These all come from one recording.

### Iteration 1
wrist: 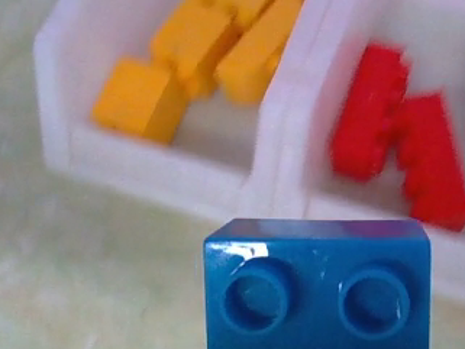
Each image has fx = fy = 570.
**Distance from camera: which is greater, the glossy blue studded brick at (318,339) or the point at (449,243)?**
point at (449,243)

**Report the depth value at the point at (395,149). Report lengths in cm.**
28.9

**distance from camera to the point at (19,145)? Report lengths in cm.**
34.3

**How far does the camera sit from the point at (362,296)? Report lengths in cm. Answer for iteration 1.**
7.5


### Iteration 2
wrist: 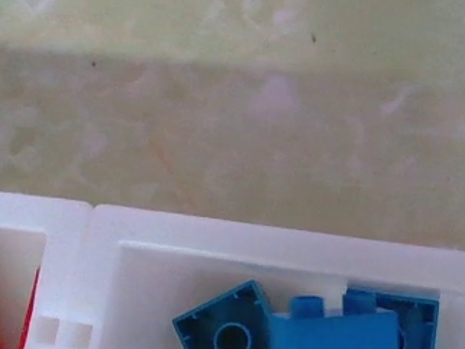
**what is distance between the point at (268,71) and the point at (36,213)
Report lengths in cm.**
12.0

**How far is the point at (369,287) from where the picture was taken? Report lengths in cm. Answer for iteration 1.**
7.4

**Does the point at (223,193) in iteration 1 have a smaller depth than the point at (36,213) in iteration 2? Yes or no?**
no

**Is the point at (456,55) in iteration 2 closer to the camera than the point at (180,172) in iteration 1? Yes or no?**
yes

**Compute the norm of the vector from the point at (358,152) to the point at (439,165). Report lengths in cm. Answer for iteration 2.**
3.3

